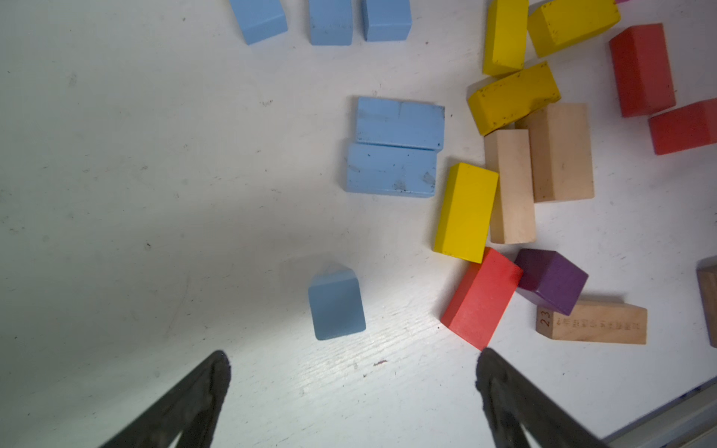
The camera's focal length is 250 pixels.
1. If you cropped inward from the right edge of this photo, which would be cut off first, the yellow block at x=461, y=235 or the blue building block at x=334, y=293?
The yellow block
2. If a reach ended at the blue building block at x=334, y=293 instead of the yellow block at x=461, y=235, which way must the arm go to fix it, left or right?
Right
